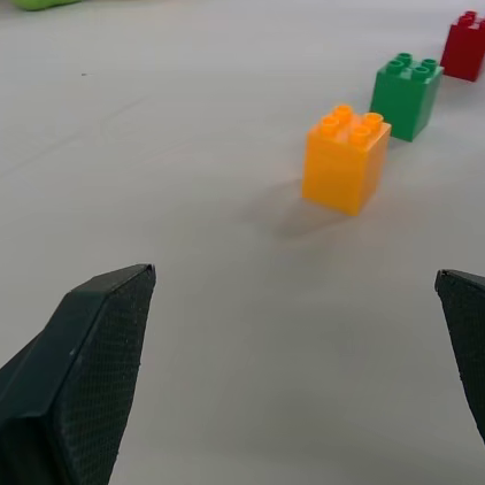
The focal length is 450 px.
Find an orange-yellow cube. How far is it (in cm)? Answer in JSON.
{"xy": [348, 144], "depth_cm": 20.7}
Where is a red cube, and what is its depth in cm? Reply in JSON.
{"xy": [474, 35], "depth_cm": 33.6}
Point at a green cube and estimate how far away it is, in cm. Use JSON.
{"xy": [407, 85], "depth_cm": 26.4}
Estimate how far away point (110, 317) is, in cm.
7.4
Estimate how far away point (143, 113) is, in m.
0.319
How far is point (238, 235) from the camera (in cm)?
21.8
